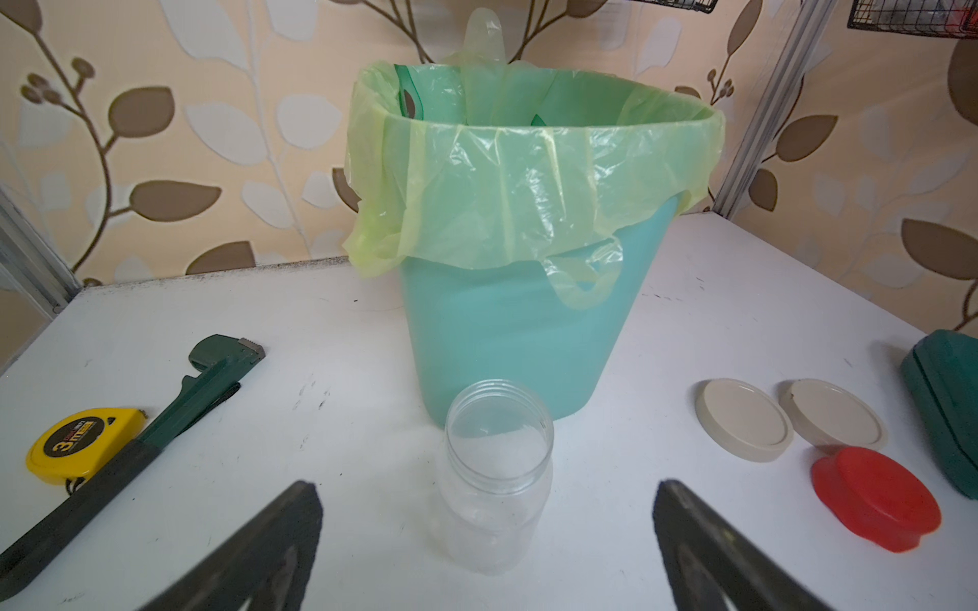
<question>Give me the depth of the tall jar at (498, 476).
Options: 8.3 centimetres | 17.9 centimetres</question>
<answer>17.9 centimetres</answer>
<question>Could you work out how far sideways the hand has to go to line up with the tall jar at (498, 476) in cm?</question>
<answer>Right: 0.6 centimetres</answer>
